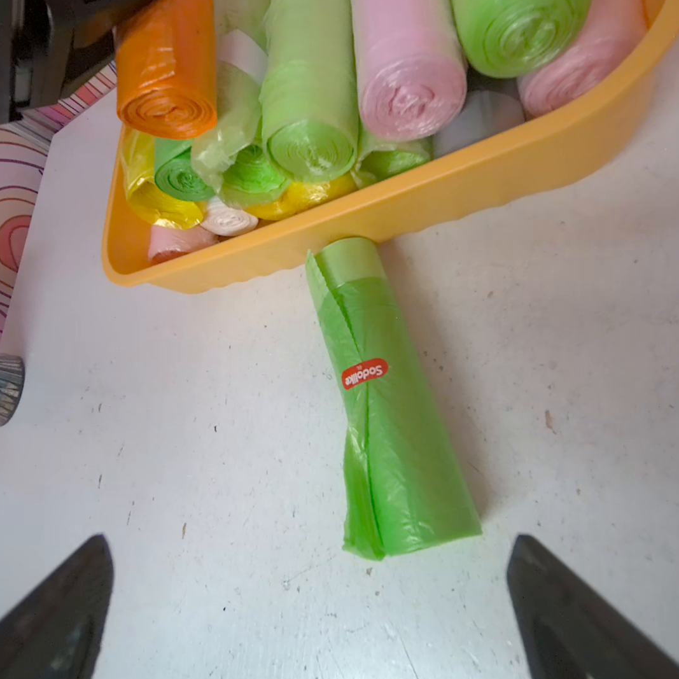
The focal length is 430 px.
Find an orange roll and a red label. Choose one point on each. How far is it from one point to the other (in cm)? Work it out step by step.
Orange roll: pixel (166, 39), depth ≈ 19.6 cm
Red label: pixel (374, 368), depth ≈ 20.7 cm
Difference across the image ≈ 17.2 cm
Depth difference = 20.7 - 19.6 = 1.1 cm
Distance = √(difference across the image² + depth difference²) = √(17.2² + 1.1²) = 17.2 cm
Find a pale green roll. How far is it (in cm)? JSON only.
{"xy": [310, 113], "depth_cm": 20.2}
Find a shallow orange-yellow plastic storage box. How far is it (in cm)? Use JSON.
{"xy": [548, 153], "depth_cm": 16.5}
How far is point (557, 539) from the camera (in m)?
0.180
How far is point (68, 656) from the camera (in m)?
0.079
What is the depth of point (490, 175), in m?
0.180
